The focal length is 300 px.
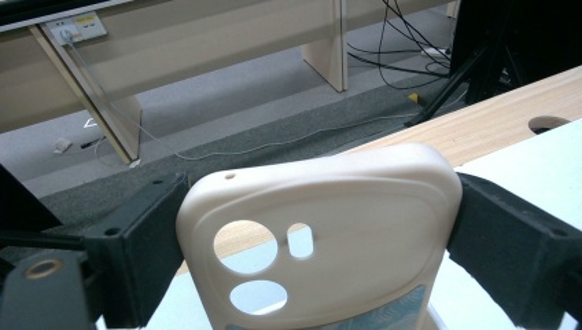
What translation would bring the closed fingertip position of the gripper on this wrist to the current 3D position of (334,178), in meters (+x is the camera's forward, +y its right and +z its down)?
(-0.036, 0.002, -0.004)

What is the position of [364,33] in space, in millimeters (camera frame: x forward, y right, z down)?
(2178, 546, -967)

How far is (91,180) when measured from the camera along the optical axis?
148.2cm

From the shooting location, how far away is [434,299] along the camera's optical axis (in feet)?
0.72

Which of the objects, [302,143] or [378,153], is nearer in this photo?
[378,153]

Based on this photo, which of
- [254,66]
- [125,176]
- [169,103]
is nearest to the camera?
[125,176]

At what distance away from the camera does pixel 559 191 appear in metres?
0.27

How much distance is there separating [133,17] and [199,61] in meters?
0.30

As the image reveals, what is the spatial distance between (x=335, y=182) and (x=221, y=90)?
6.658 feet

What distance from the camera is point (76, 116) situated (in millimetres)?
1981

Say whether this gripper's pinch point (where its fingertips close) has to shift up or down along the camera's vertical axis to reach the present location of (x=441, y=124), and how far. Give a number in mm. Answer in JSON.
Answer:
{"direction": "up", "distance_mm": 62}

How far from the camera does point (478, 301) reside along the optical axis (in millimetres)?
213

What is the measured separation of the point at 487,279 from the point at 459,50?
56.10 inches

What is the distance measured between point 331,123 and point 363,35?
3.358 ft

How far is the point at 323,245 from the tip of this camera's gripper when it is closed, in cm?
3.2

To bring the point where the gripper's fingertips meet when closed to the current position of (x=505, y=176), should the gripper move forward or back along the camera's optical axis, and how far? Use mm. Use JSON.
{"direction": "forward", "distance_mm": 177}

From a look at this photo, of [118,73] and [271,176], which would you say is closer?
[271,176]

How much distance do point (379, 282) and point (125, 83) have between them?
1483 mm

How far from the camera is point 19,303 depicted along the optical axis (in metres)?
0.05

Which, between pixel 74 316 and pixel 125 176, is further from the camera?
pixel 125 176

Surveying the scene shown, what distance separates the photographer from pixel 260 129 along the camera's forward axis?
1.59 metres

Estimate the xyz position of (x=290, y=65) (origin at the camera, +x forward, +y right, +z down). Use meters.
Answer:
(2.097, 0.001, -0.705)

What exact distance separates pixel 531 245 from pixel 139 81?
1506mm

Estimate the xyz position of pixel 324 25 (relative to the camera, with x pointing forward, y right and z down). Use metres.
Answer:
(1.474, 0.171, -0.695)

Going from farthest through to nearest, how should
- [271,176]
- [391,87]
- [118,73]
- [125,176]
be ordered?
[391,87], [125,176], [118,73], [271,176]

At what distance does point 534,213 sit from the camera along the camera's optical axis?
7.0cm

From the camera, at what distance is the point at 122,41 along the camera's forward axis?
1.20 metres
